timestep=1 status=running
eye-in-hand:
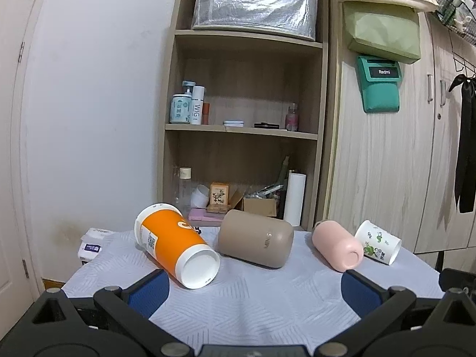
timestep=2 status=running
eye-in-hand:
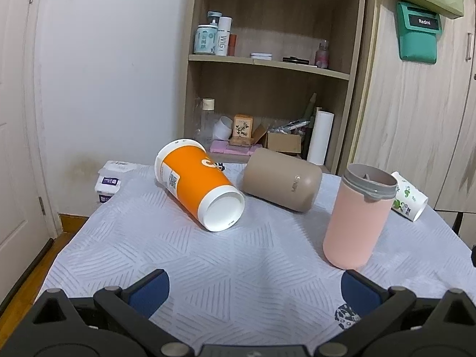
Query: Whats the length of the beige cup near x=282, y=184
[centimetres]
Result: 10.9
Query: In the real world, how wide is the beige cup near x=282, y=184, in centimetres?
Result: 7.5
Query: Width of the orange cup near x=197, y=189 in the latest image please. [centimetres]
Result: 7.0
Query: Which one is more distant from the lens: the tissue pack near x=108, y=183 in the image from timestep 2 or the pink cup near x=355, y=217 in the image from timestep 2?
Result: tissue pack
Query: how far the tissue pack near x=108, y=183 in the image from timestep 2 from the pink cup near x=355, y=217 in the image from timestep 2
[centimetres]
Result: 88.2
